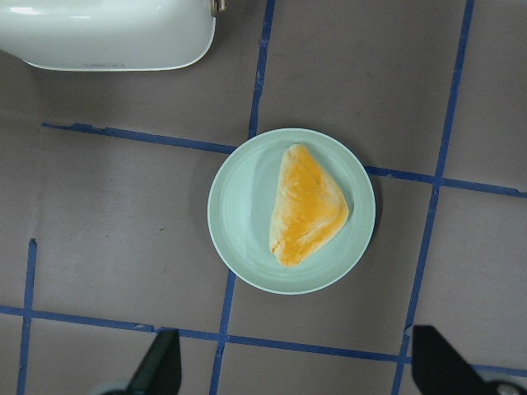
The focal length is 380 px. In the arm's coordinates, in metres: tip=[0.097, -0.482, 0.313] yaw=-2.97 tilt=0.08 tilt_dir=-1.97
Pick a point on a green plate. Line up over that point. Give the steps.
Green plate: pixel (242, 195)
Spot straight below the gripper: (265, 232)
Offset right in the picture ≈ -0.027 m
Offset up in the picture ≈ 0.047 m
Picture right, in the arm's axes = (cos(yaw), sin(yaw)) = (cos(-2.97), sin(-2.97)) = (-0.985, -0.171)
Picture up, in the arm's axes = (-sin(yaw), cos(yaw)) = (0.171, -0.985)
Move = offset right · picture right + offset up · picture up = -0.027 · (-0.985, -0.171) + 0.047 · (0.171, -0.985) = (0.035, -0.042) m
Goal = tip + move = (0.097, -0.482) + (0.035, -0.042) = (0.132, -0.524) m
Length of the move = √(0.035² + (-0.042)²) = 0.055 m
Lined up already (within 0.02 m)? 0.055 ≥ 0.02, so no
